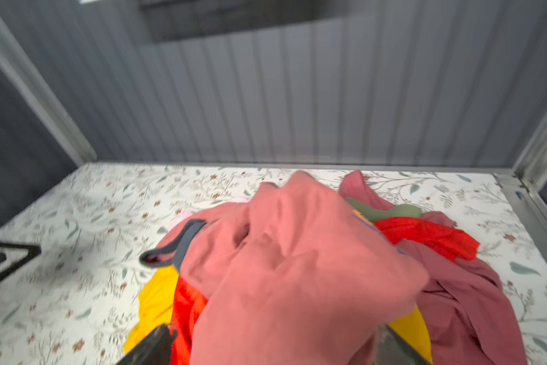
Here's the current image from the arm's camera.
<question>Please identify which of the dusty-rose garment at (300, 277) and the red cloth at (449, 241) is closest to the gripper fingertips.</question>
<answer>the dusty-rose garment</answer>
